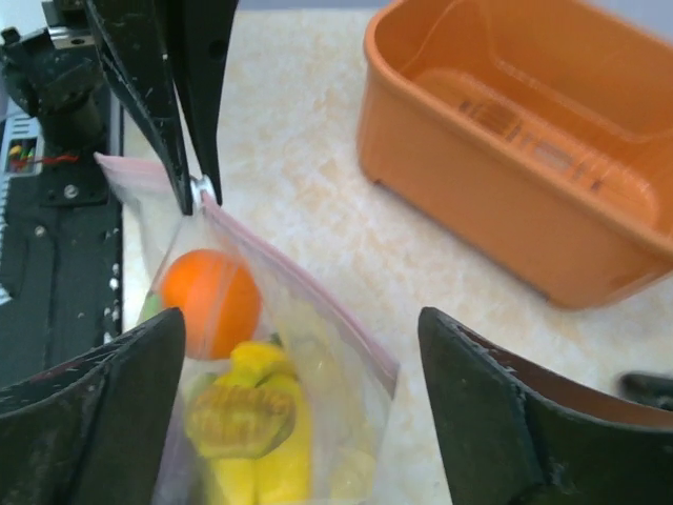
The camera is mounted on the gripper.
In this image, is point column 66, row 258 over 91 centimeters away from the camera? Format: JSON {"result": false}
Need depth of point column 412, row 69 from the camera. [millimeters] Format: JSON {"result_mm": 606}
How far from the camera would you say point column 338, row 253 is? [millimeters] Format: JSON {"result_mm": 504}
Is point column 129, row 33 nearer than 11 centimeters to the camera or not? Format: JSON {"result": false}
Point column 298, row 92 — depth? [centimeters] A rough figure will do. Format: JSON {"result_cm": 62}
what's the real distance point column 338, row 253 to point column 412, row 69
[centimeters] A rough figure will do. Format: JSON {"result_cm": 28}
